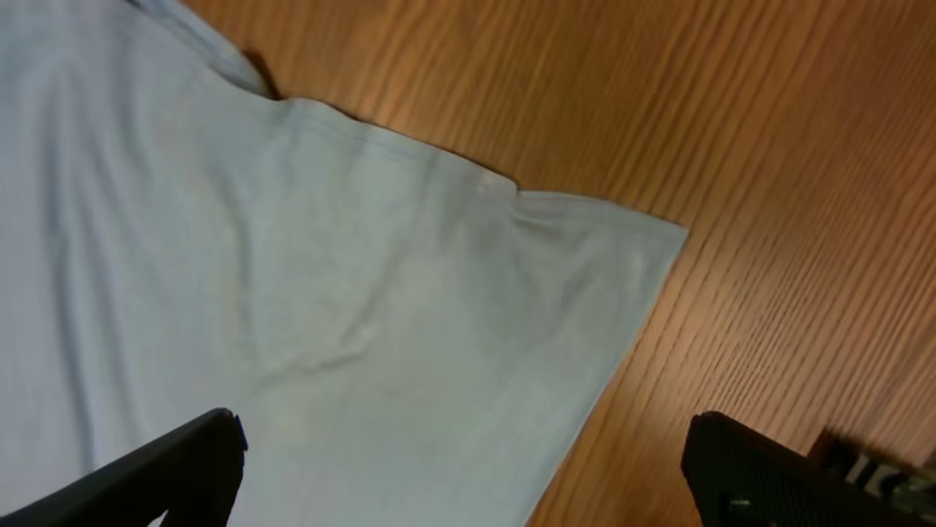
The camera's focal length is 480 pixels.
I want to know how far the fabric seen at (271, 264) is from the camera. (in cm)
29.7 cm
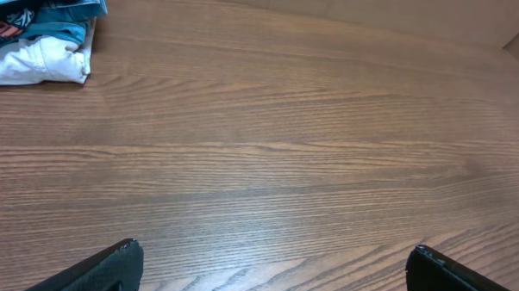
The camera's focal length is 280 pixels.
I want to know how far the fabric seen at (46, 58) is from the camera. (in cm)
31.9 cm
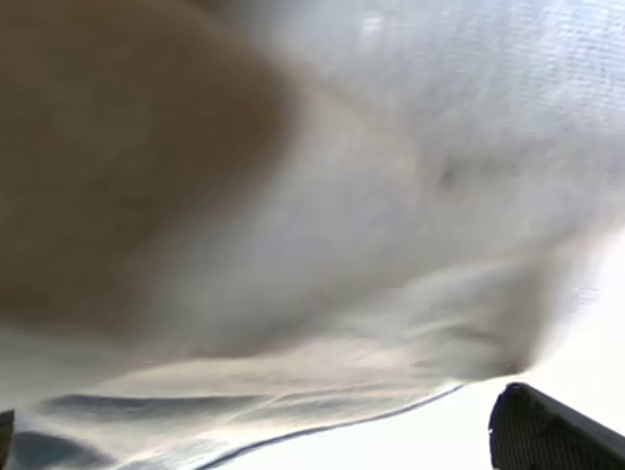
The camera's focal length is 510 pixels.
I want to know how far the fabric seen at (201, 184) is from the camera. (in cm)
7.3 cm
